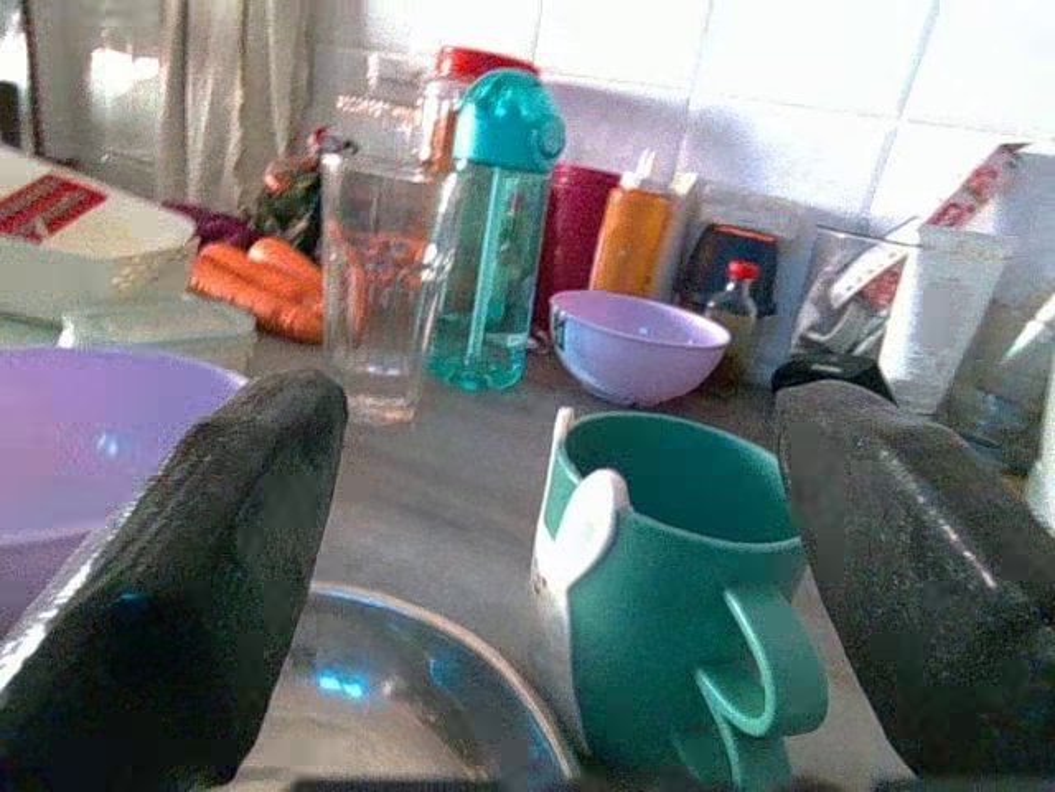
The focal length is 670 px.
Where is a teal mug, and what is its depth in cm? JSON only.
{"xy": [676, 655], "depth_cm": 17.0}
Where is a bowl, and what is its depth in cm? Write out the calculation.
Position in the image: (638, 353)
Edges: (551, 336), (714, 367)
Size in the image = √((714 - 551)² + (367 - 336)²) = 166 px
Real size ≈ 12.0 cm
Distance from the camera = focal length × real size / size in the image = 670 × 12.0 / 166 = 48.4 cm
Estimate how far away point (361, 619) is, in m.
0.21
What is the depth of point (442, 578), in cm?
27.1
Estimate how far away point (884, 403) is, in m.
0.08
